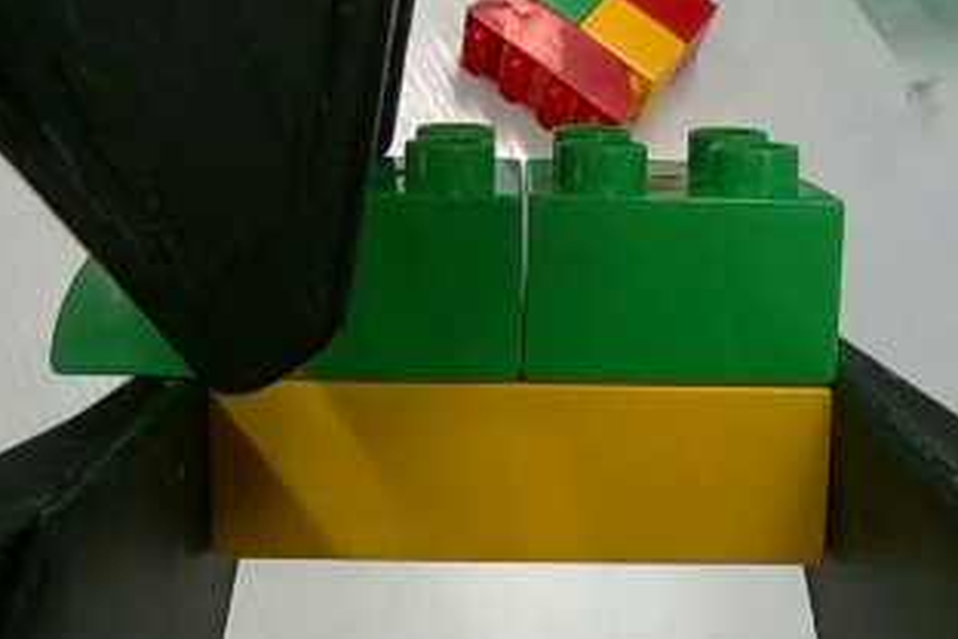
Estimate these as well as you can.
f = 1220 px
<question>To shift the view from the yellow brick at [471, 474] toward the green brick at [673, 274], should the camera pan left or right? Answer in JSON.</question>
<answer>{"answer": "right"}</answer>
<question>Would pulling the yellow brick at [471, 474] toward the green brick at [673, 274] mean dragging it to the right in the image? Answer in JSON.</question>
<answer>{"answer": "yes"}</answer>
